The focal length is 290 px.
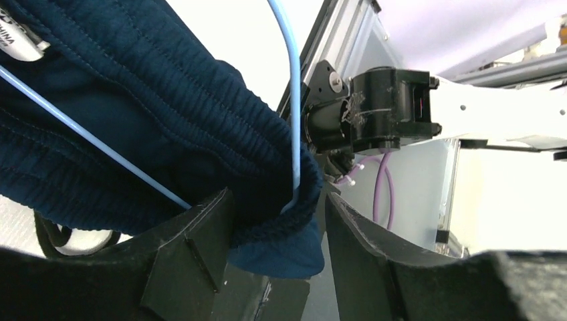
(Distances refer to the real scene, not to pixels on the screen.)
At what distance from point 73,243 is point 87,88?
118 millimetres

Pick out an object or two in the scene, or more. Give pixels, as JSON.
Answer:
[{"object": "thin blue hanger", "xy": [294, 101]}]

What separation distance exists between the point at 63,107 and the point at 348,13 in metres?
0.449

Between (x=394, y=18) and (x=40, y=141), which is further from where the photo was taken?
(x=394, y=18)

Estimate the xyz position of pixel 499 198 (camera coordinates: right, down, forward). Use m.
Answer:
(1.468, 0.242, 1.983)

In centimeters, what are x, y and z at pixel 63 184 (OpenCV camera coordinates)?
(-11.8, 1.1, 15.2)

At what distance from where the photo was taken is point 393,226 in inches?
20.96

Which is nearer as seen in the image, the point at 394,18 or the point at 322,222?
the point at 322,222

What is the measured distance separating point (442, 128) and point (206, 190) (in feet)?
0.749

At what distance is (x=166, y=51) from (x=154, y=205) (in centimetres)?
9.0

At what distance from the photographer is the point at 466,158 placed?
7.424 feet

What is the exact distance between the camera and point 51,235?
7.62 inches

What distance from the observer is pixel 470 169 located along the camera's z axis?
2.201m

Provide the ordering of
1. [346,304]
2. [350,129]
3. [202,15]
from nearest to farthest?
1. [346,304]
2. [202,15]
3. [350,129]

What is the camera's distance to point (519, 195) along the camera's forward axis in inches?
75.54

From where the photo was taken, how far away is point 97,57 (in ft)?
0.436

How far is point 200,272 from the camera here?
102 mm

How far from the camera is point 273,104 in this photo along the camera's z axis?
35.0 cm
